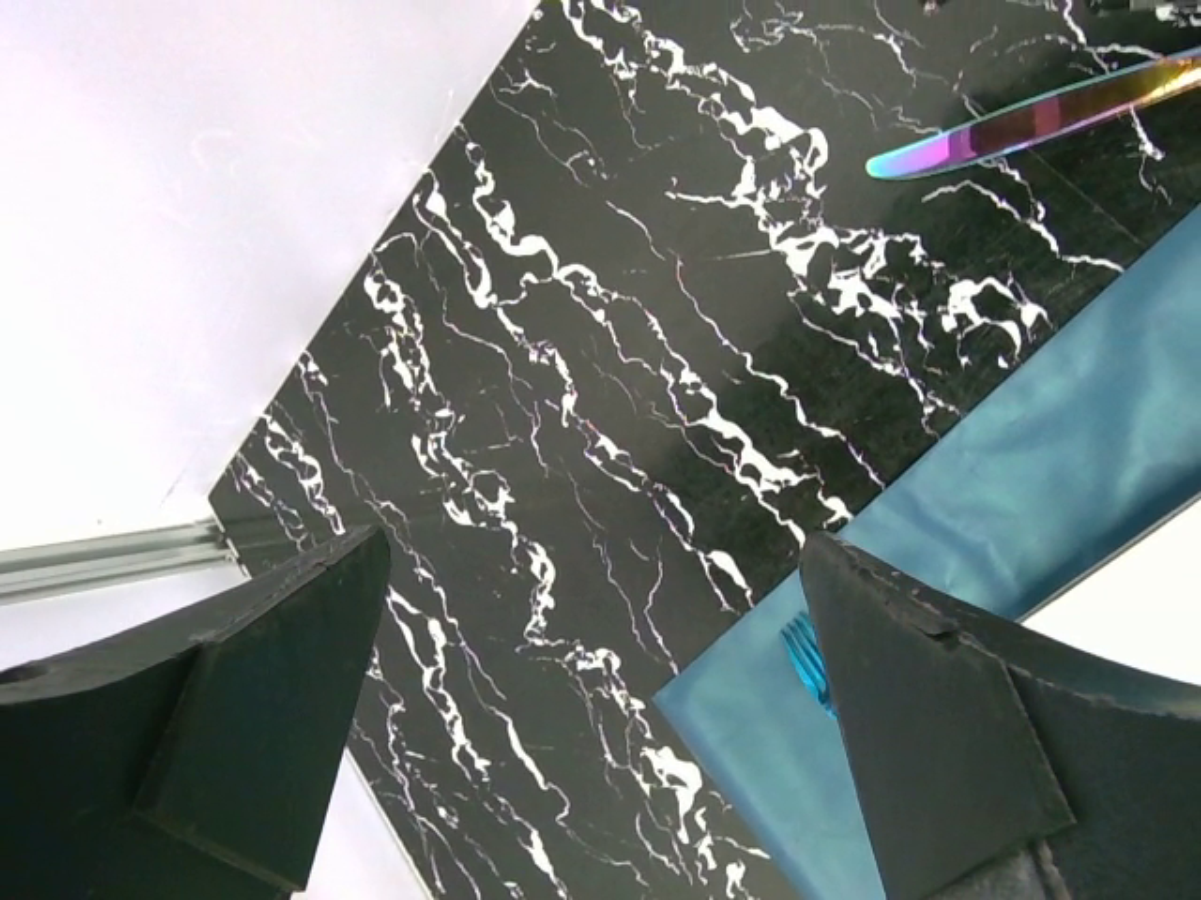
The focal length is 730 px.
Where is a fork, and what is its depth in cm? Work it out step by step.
Pixel: (798, 636)
Edge pixels: (793, 620), (823, 707)
Span in the image = sqrt((823 - 793)^2 + (707 - 620)^2) = 92 px
Real span: about 4.6 cm
Depth = focal length * real span / span in the image = 730 * 4.6 / 92 = 36.5 cm
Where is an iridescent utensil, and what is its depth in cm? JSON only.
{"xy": [1074, 107], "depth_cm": 32.2}
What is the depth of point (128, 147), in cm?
36.6
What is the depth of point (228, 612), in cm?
9.8
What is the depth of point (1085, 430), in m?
0.323
